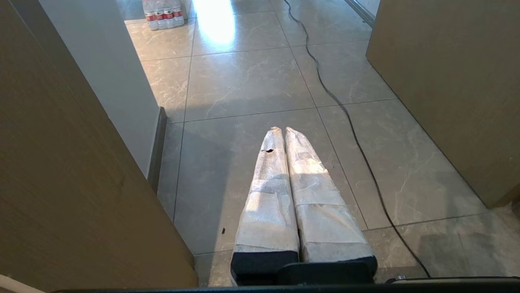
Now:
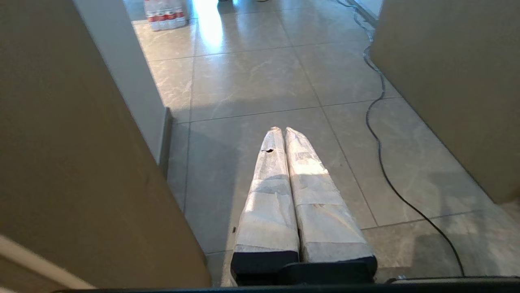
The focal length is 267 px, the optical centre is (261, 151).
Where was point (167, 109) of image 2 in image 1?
[161, 108]
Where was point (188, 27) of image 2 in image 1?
[186, 27]
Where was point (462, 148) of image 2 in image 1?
[456, 151]
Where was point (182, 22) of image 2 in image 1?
[180, 22]
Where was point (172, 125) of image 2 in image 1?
[166, 124]
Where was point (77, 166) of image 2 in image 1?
[34, 170]
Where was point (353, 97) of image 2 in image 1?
[349, 98]
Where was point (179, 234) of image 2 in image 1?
[161, 236]
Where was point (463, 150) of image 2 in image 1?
[457, 154]
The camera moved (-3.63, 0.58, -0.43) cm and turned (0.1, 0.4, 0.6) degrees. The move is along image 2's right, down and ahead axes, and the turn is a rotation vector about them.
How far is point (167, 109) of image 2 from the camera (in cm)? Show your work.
Match in image 1: (161, 108)
Lens distortion: small
Corrected for the turn = (161, 108) rotated by (-0.1, -0.4, -0.6) degrees = (158, 109)
Shift in x = 158 - 167 = -9 px, too small to triangulate
Estimated depth ≈ 116.1 cm
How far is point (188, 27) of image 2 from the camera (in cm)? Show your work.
Match in image 1: (186, 27)
Lens distortion: small
Corrected for the turn = (186, 27) rotated by (-0.1, -0.4, -0.6) degrees = (183, 28)
Shift in x = 183 - 188 = -5 px, too small to triangulate
Estimated depth ≈ 189.7 cm
